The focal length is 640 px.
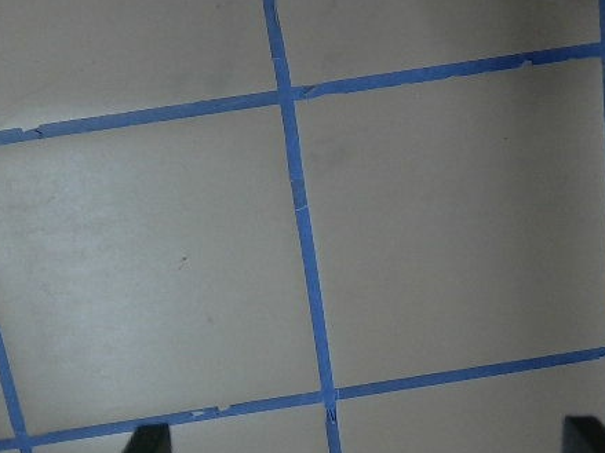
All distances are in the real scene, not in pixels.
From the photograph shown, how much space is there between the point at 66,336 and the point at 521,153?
37.1 cm

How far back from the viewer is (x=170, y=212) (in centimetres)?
47.6

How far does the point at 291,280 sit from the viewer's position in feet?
1.612

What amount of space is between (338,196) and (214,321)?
13.6 centimetres

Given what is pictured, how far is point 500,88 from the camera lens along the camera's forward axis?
460 millimetres

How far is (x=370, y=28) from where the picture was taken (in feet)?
1.465

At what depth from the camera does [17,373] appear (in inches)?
19.85

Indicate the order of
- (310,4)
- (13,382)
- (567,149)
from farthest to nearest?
(13,382), (567,149), (310,4)

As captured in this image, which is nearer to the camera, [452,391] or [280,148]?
[280,148]

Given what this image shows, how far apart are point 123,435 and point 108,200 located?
0.192 meters

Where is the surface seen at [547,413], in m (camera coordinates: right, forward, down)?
(0.201, 0.526, 0.153)

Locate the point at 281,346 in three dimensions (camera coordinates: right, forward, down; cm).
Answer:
(-1.6, 50.4, 9.3)

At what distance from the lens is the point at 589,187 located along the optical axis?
1.574 feet

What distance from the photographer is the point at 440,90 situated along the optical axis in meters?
0.459

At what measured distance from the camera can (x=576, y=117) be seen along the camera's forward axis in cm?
46.6

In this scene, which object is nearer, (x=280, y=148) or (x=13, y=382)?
(x=280, y=148)

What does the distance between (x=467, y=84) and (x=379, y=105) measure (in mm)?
66

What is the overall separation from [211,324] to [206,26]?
0.221 meters

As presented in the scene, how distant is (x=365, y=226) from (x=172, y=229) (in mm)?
144

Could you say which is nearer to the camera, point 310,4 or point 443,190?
point 310,4

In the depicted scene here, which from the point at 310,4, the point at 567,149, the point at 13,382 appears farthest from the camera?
the point at 13,382

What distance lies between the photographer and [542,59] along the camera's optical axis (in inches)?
17.93

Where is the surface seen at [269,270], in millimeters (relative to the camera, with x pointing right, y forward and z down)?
(-25, 489, 33)
